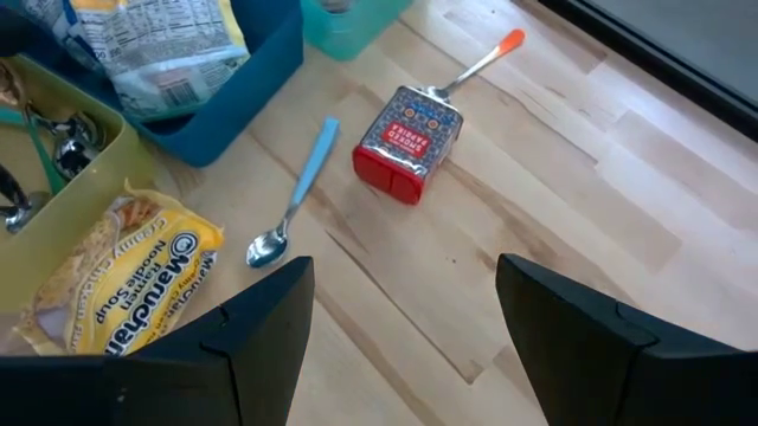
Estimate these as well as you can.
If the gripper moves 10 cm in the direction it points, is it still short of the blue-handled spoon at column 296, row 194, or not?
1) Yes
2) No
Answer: 1
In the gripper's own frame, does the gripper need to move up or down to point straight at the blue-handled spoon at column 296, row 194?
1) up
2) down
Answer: 2
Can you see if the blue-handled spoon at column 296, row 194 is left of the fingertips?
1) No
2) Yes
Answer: 2
